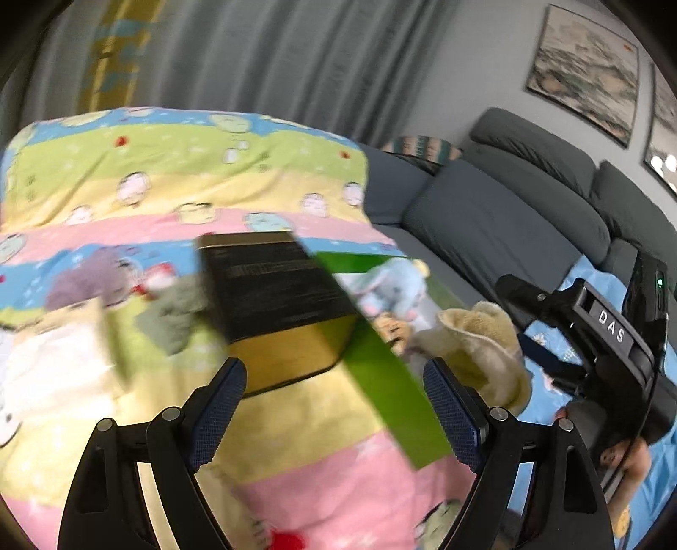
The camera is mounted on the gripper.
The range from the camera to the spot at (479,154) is 0.824 metres.
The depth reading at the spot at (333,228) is 0.599 metres.
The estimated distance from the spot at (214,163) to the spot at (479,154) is 0.945 metres.
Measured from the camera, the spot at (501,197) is 0.705 metres away.
